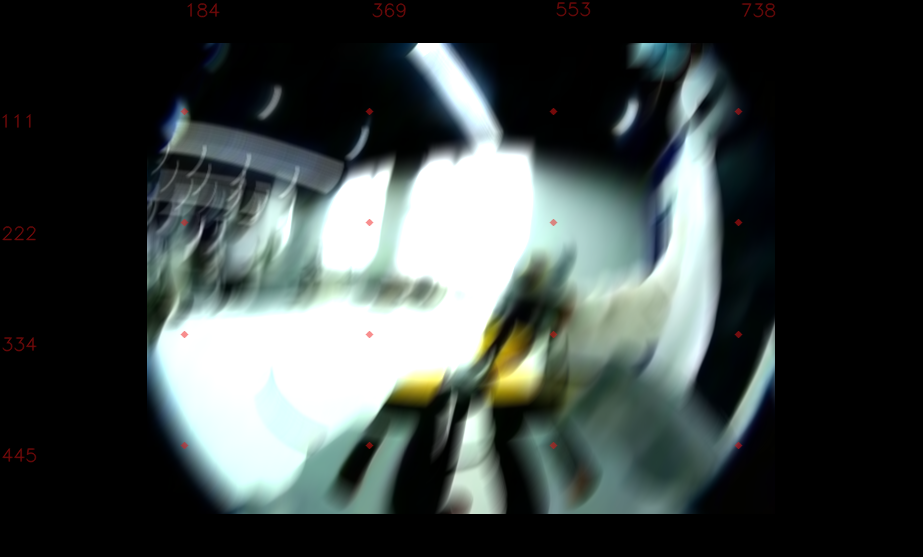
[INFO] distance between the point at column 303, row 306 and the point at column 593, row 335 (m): 1.18
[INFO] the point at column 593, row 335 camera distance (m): 0.29
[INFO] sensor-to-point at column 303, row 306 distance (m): 0.84
